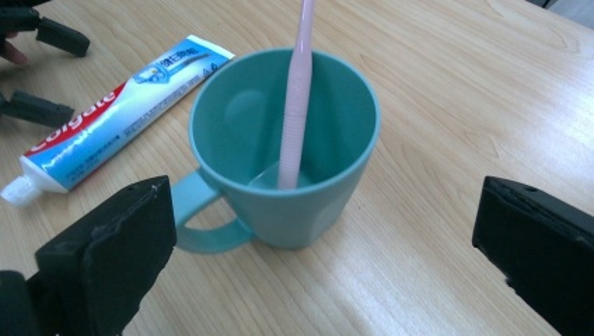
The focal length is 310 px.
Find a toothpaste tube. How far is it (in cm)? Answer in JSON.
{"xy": [60, 161], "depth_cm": 21.4}
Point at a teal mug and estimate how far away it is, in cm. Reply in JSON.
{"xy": [285, 217], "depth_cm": 13.8}
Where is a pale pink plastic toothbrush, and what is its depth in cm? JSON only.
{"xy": [300, 66], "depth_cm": 15.9}
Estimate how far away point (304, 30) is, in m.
0.155
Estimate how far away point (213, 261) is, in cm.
20.4
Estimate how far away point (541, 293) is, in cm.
6.6
